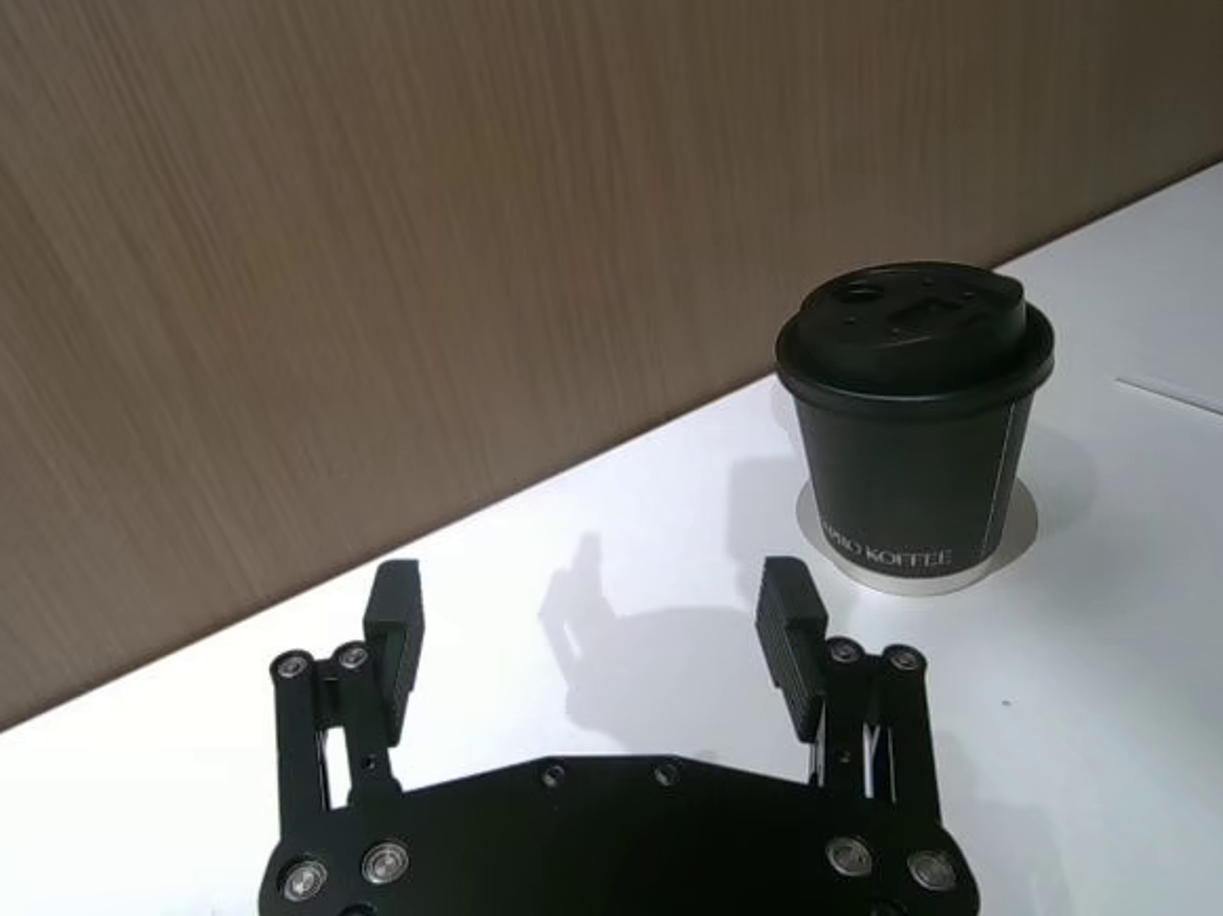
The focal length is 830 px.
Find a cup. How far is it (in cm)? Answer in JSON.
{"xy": [912, 363], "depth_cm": 25.4}
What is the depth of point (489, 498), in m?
0.419
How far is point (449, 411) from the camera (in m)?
0.390
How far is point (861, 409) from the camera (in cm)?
26.0
